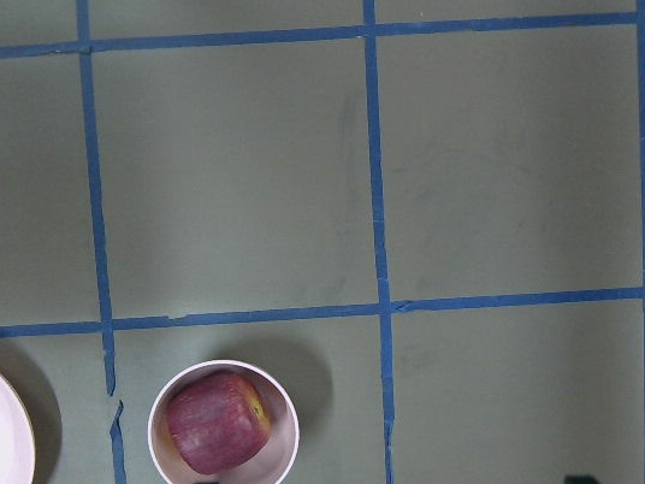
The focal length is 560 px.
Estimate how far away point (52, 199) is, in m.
0.477
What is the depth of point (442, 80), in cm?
47.5
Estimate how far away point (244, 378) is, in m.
0.465
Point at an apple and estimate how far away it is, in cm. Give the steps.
Pixel: (218, 418)
Edge pixels: (174, 444), (262, 400)
Size in pixels = √((262 − 174)² + (444 − 400)²) = 98 px
True size ≈ 7.5 cm
Depth = focal length × true size / size in pixels = 560 × 7.5 / 98 = 42.9 cm
